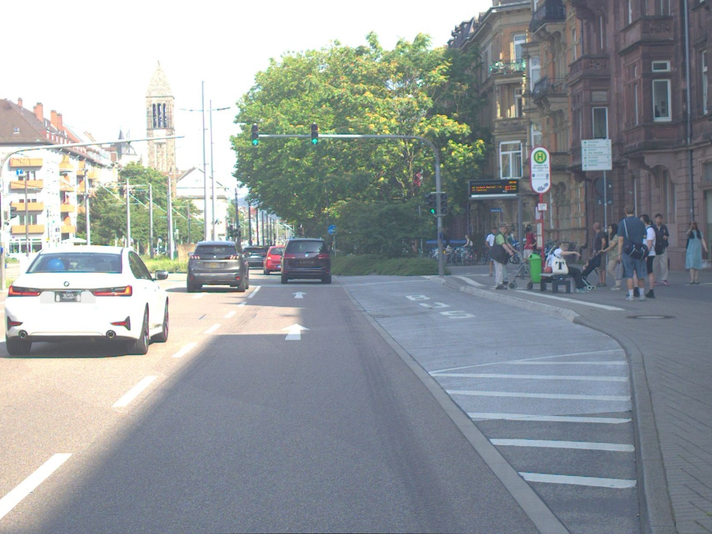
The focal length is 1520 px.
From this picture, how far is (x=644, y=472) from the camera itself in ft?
32.1

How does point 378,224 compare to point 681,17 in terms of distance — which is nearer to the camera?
point 681,17

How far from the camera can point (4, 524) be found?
8.01 metres

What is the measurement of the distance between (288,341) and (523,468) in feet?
42.4

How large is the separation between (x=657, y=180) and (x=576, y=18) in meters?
17.7

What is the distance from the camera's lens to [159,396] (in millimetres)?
14666

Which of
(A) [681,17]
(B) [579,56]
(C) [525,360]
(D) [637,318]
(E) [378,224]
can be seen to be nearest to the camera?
(C) [525,360]

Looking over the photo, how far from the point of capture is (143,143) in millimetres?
58013

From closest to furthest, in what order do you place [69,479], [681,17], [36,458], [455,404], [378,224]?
[69,479] < [36,458] < [455,404] < [681,17] < [378,224]

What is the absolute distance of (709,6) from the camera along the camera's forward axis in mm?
49692

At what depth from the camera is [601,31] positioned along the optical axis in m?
69.2

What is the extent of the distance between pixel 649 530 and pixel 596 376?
7352mm

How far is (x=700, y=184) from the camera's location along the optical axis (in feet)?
168

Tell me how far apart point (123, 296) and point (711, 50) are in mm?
35318

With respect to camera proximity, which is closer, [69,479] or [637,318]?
[69,479]

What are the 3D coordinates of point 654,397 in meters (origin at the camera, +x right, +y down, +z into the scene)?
(2.45, 1.06, 12.55)

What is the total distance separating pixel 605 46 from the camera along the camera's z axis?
6917cm

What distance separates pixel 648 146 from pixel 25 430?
143 ft

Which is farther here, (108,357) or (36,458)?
(108,357)

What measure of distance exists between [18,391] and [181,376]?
217cm

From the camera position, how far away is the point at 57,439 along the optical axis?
11464mm

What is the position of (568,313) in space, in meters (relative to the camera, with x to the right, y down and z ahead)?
(3.74, 0.81, 27.01)

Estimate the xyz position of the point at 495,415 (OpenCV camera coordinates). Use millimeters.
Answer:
(1177, 1251, 12916)
